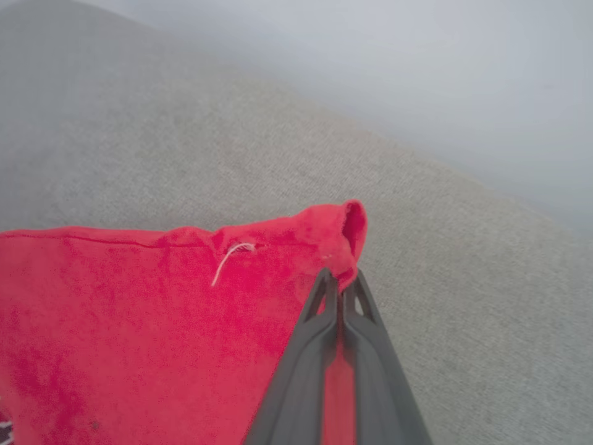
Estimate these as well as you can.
(1) Let me know the depth of the surface at [105, 47]. Answer in a sentence.
Solution: It's about 37.1 centimeters away.
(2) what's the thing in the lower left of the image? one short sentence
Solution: It's a piece of red fabric.
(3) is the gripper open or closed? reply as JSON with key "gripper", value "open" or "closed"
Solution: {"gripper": "closed"}
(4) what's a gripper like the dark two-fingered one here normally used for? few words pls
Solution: grasping and holding objects
